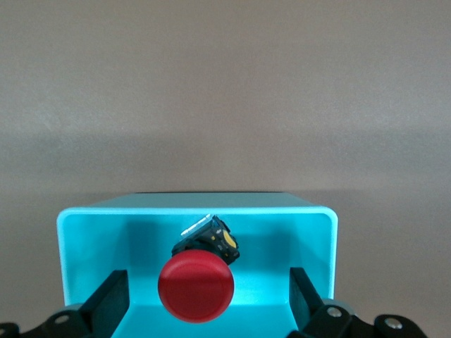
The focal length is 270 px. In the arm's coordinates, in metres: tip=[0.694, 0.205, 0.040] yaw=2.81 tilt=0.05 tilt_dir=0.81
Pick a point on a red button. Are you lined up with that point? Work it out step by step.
Red button: pixel (196, 285)
Where the gripper would land: (210, 275)
Error right in the picture ≈ -0.006 m
Error up in the picture ≈ 0.005 m, ignoring height (the point only appears below the landing spot because of the viewpoint)
Picture right, in the arm's axes = (cos(yaw), sin(yaw)) = (cos(2.81), sin(2.81)) = (-0.946, 0.326)
Picture up, in the arm's axes = (-sin(yaw), cos(yaw)) = (-0.326, -0.946)
Move = error right × picture right + error up × picture up = -0.006 × (-0.946, 0.326) + 0.005 × (-0.326, -0.946) = (0.004, -0.007) m
Goal = tip + move = (0.694, 0.205) + (0.004, -0.007) = (0.698, 0.198) m
Length of the move = √(0.004² + (-0.007)²) = 0.008 m
Lined up (within 0.02 m)? 0.008 < 0.02, so yes
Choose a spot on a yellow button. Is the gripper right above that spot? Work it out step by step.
Yellow button: pixel (227, 237)
Where the gripper would land: (210, 275)
Error right in the picture ≈ 0.011 m
Error up in the picture ≈ 0.015 m
Picture right, in the arm's axes = (cos(yaw), sin(yaw)) = (cos(2.81), sin(2.81)) = (-0.946, 0.326)
Picture up, in the arm's axes = (-sin(yaw), cos(yaw)) = (-0.326, -0.946)
Move = error right × picture right + error up × picture up = 0.011 × (-0.946, 0.326) + 0.015 × (-0.326, -0.946) = (-0.015, -0.011) m
Goal = tip + move = (0.694, 0.205) + (-0.015, -0.011) = (0.679, 0.194) m
Length of the move = √((-0.015)² + (-0.011)²) = 0.019 m
Lined up (within 0.02 m)? 0.019 < 0.02, so yes
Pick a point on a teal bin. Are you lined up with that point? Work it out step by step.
Teal bin: pixel (129, 232)
Where the gripper would land: (210, 275)
Error right in the picture ≈ -0.071 m
Error up in the picture ≈ 0.006 m
Picture right, in the arm's axes = (cos(yaw), sin(yaw)) = (cos(2.81), sin(2.81)) = (-0.946, 0.326)
Picture up, in the arm's axes = (-sin(yaw), cos(yaw)) = (-0.326, -0.946)
Move = error right × picture right + error up × picture up = -0.071 × (-0.946, 0.326) + 0.006 × (-0.326, -0.946) = (0.065, -0.029) m
Goal = tip + move = (0.694, 0.205) + (0.065, -0.029) = (0.759, 0.176) m
Length of the move = √(0.065² + (-0.029)²) = 0.071 m
Lined up (within 0.02 m)? 0.071 ≥ 0.02, so no
